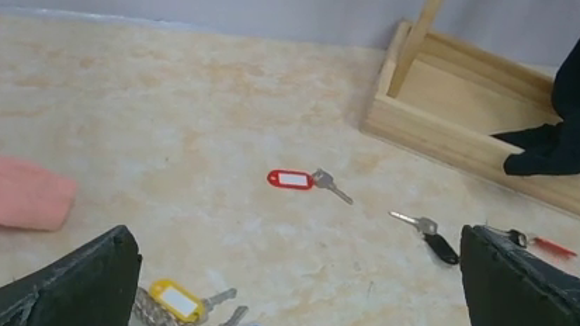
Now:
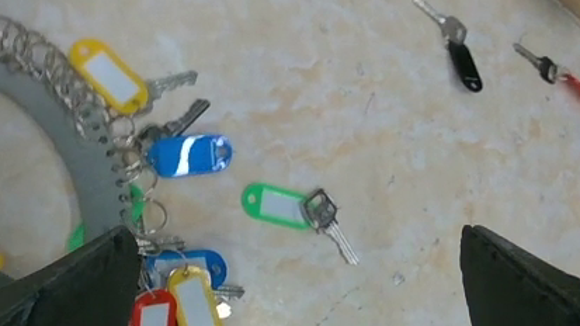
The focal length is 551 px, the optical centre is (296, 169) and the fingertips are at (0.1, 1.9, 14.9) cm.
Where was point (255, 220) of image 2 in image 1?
out of view
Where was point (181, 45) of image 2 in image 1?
[223, 273]
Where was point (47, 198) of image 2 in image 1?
out of view
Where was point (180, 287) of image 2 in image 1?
out of view
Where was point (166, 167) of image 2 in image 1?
out of view
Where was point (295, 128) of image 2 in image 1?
[315, 315]
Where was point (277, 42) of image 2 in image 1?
[290, 260]
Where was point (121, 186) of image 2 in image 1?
out of view
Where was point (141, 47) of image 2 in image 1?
[196, 279]
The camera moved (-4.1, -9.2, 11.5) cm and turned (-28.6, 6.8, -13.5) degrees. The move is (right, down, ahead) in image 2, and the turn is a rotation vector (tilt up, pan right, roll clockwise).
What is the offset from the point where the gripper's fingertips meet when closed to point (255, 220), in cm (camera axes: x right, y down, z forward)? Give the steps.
Match in image 1: out of view, so can't triangulate
Depth: about 32.1 cm
Right of the camera = (x - centre x) * depth / focal length = (255 - 296) * 32.1 / 551 = -2.4 cm
Down from the camera = (y - centre y) * depth / focal length = (220 - 169) * 32.1 / 551 = 3.0 cm
From the fingertips = (right, down, depth) - fingertips = (-2.4, 3.0, 32.1) - (0.1, 1.9, 14.9) = (-2.5, 1.1, 17.2) cm
Between the fingers? no
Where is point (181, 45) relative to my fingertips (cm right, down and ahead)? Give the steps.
Match in image 1: (223, 273)
Lens distortion: small
Without the rotation = (223, 273) rotated by (28.6, -6.8, 13.5) degrees = (160, -38)
Parallax in y = -38 - 45 = -83 px
Pixels from centre = -38 - 169 = -207 px
Depth = (focal length * move down - pixels from centre * move ahead) / parallax = (551 * (-9.2) - (-207) * 11.5) / (-83) = (-5069.2 - (-2380.5)) / (-83) = -2688.7 / (-83) = 32.4 cm
Right of the camera = (x - centre x) * depth / focal length = (181 - 296) * 32.4 / 551 = -6.8 cm
Down from the camera = (y - centre y) * depth / focal length = (45 - 169) * 32.4 / 551 = -7.3 cm
From the fingertips = (right, down, depth) - fingertips = (-6.8, -7.3, 32.4) - (0.1, 1.9, 14.9) = (-6.9, -9.2, 17.5) cm
Between the fingers? no
